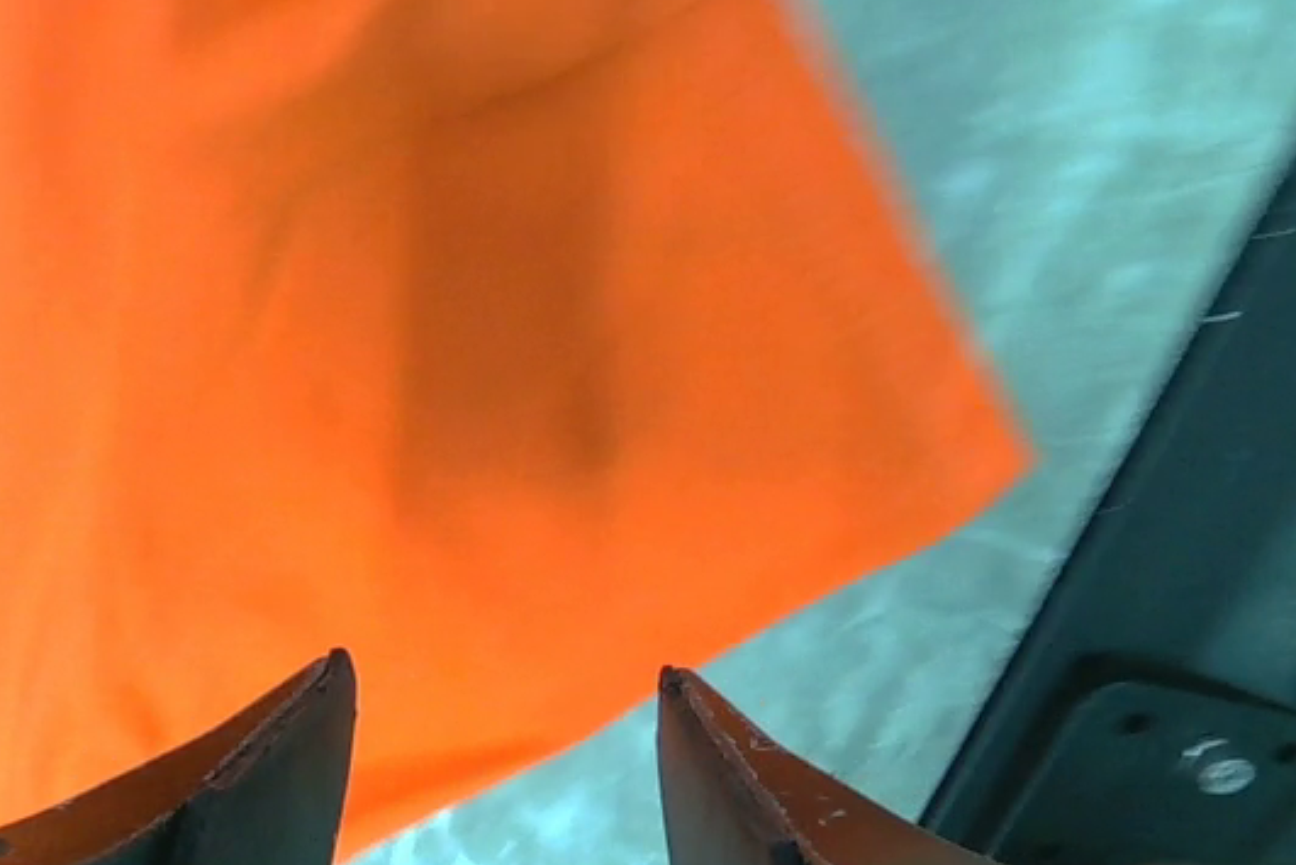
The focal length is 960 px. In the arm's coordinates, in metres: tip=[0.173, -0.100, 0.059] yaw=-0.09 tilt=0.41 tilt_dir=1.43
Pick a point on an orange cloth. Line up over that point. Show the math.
Orange cloth: pixel (488, 335)
Spot straight below the gripper: (511, 537)
Error right in the image ≈ -0.004 m
Error up in the image ≈ 0.042 m
Image right, in the arm's axes = (cos(yaw), sin(yaw)) = (cos(-0.09), sin(-0.09)) = (0.996, -0.090)
Image up, in the arm's axes = (-sin(yaw), cos(yaw)) = (0.090, 0.996)
Move = error right × image right + error up × image up = -0.004 × (0.996, -0.090) + 0.042 × (0.090, 0.996) = (0.000, 0.042) m
Goal = tip + move = (0.173, -0.100) + (0.000, 0.042) = (0.173, -0.058) m
Length of the move = √(0.000² + 0.042²) = 0.042 m
Lined up before moving (within 0.02 m)? 0.042 ≥ 0.02, so no
